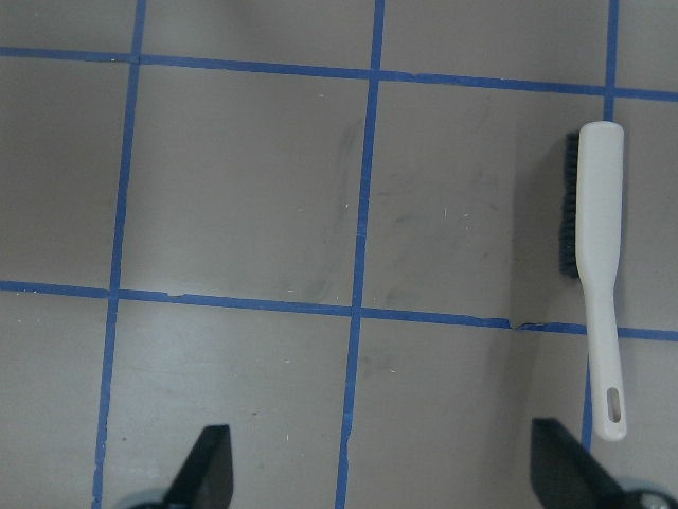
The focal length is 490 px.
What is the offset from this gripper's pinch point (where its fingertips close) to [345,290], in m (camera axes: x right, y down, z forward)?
(-0.007, -0.024, 0.329)

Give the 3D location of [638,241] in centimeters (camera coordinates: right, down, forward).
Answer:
(29.5, -1.5, 48.5)

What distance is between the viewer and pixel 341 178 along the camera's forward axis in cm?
49.0

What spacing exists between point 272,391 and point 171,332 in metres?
0.118

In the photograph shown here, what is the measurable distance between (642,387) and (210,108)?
51.1 cm

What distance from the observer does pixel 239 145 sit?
49.2 centimetres

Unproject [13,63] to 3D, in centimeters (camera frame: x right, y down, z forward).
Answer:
(-33.2, -19.6, 49.6)

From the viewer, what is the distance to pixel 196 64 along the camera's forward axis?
0.493 meters

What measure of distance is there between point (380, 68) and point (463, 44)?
86 millimetres

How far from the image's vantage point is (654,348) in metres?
0.484

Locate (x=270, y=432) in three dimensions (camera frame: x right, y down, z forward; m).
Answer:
(-0.069, 0.175, 0.489)

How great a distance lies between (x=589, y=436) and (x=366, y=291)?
264 millimetres

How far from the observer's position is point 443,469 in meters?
0.486

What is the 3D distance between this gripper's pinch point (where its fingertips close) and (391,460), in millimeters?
360

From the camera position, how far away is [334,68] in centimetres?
49.1

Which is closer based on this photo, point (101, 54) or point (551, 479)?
point (551, 479)

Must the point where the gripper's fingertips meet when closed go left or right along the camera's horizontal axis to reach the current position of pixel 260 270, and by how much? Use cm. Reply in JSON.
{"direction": "left", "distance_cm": 9.2}

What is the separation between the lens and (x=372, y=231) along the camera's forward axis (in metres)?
0.489

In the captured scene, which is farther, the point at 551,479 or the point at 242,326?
the point at 242,326

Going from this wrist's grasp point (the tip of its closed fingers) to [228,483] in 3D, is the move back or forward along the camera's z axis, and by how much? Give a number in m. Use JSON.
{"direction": "back", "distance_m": 0.020}

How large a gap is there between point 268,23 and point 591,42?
1.059 feet

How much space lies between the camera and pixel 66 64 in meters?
0.495

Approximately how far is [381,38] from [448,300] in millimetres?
269

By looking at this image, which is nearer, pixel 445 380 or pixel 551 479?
pixel 551 479

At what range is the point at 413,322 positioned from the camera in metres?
0.488
